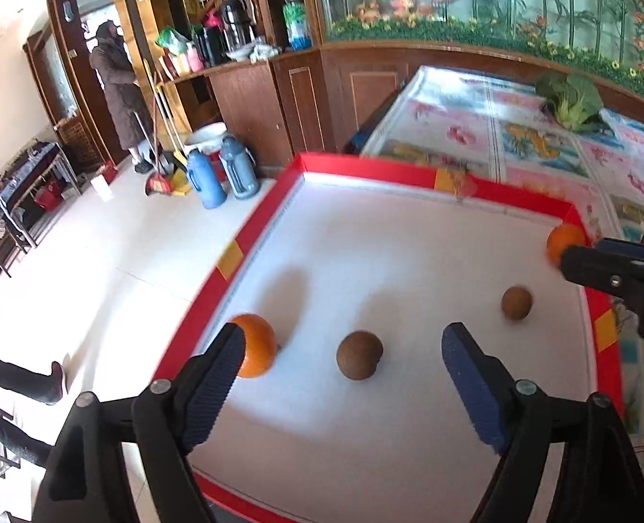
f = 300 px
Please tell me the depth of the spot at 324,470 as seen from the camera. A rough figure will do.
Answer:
0.12 meters.
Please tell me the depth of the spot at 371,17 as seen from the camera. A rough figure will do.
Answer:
0.99 meters.
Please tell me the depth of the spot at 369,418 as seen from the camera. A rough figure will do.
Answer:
0.14 meters.
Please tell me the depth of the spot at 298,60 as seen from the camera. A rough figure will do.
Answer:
1.17 meters.
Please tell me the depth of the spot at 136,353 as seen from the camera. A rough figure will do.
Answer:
1.08 meters.
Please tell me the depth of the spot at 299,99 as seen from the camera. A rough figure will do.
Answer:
1.32 meters.
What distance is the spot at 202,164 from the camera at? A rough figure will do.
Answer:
1.45 meters.
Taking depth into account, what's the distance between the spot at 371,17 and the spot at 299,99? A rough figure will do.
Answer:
0.55 meters.
